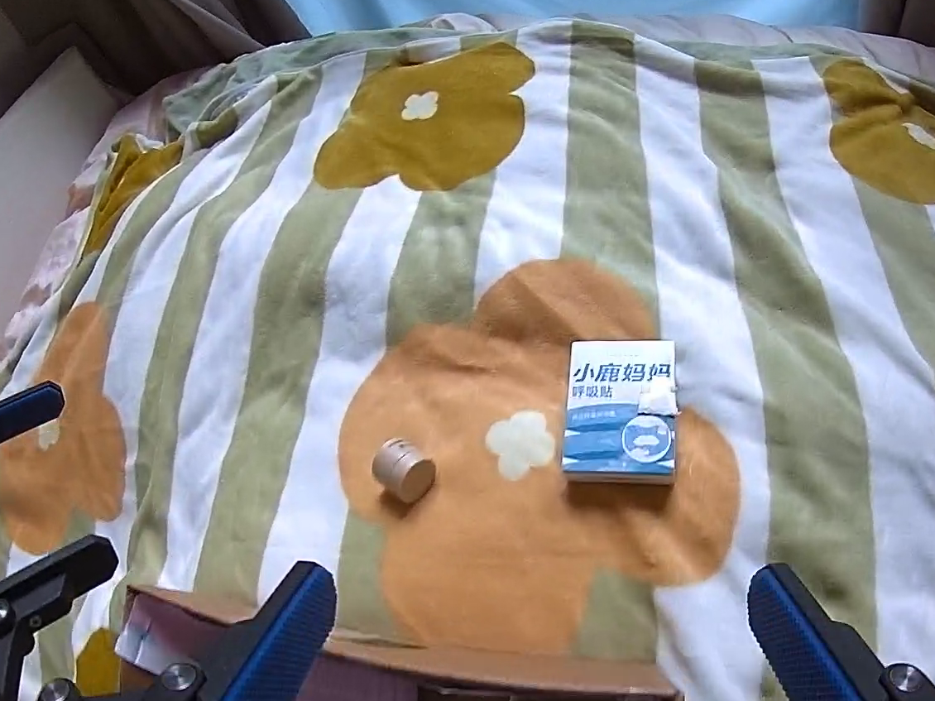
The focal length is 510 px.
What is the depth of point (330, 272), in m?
0.40
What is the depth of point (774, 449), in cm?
28.8
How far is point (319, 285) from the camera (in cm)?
39.7
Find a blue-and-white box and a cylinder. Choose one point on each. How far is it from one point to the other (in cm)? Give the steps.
Blue-and-white box: pixel (622, 411), depth ≈ 29.2 cm
Cylinder: pixel (403, 472), depth ≈ 30.2 cm
Offset in the image plane ≈ 13.5 cm
Depth offset = 30.2 − 29.2 = 1.0 cm
Distance = √(offset in the image plane² + depth offset²) = √(13.5² + 1.0²) = 13.5 cm
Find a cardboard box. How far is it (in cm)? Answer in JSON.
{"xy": [505, 679], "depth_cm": 18.7}
